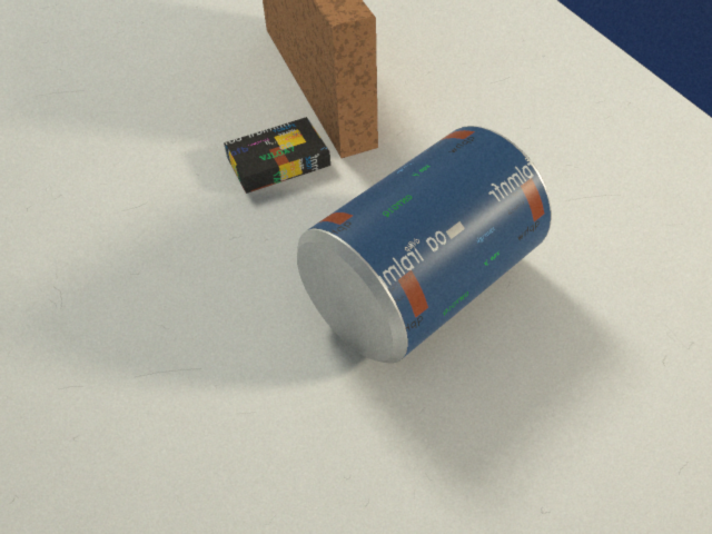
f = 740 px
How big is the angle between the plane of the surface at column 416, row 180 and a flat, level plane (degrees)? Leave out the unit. 11
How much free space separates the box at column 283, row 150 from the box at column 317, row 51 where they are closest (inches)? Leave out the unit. 0.3
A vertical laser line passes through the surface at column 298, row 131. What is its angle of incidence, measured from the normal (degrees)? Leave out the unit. 0
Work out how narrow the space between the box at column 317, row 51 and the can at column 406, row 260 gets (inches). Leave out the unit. 2.4
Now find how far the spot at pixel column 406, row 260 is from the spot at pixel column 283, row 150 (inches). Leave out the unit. 6.4
